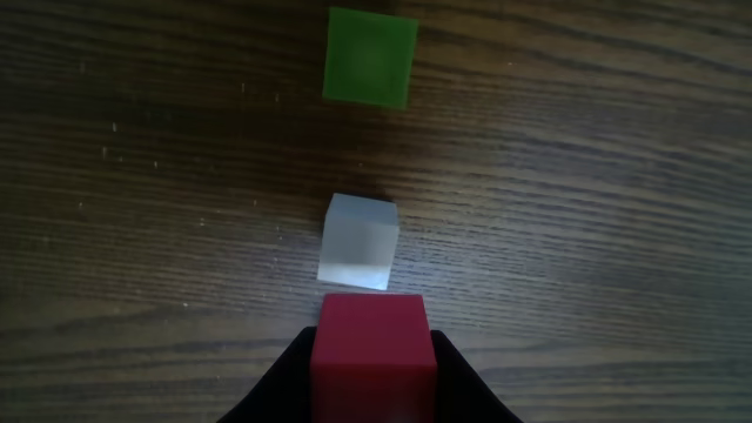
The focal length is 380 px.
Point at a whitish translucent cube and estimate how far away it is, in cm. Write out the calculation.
Position in the image: (357, 240)
Edges: (351, 285), (366, 198)
Size in the image = √((366 - 351)² + (285 - 198)²) = 88 px
Actual size ≈ 3.4 cm
Distance = focal length · actual size / size in the image = 380 · 3.4 / 88 = 14.7 cm
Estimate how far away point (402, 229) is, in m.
0.159
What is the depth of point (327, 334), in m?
0.083
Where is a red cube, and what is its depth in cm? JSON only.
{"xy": [373, 335], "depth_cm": 8.3}
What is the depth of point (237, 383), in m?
0.185
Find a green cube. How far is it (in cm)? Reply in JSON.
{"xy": [370, 58], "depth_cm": 11.4}
